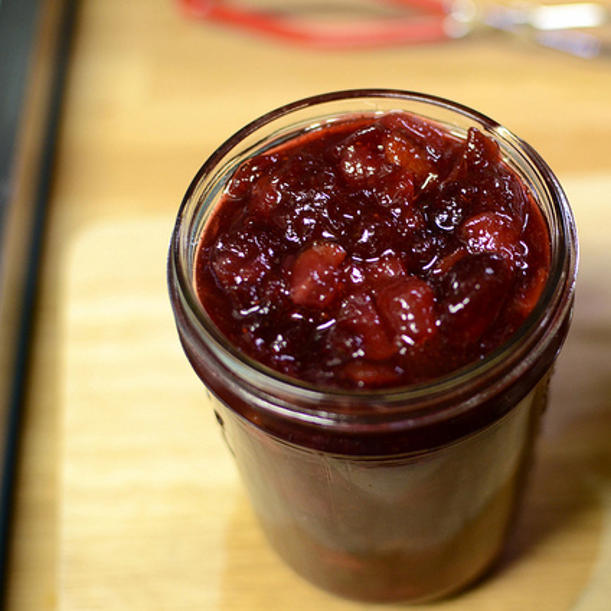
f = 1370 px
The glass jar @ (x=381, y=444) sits 28.0 centimetres from the camera.
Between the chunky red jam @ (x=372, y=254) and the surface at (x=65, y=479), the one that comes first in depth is the chunky red jam @ (x=372, y=254).
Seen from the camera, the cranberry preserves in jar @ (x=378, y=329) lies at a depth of 27.8 centimetres.
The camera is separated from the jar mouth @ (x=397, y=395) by 27.0 centimetres.
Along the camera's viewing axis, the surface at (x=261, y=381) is 27.3 centimetres out.
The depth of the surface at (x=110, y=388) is 38.2 centimetres.
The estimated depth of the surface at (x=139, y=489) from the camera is 36.6 centimetres.
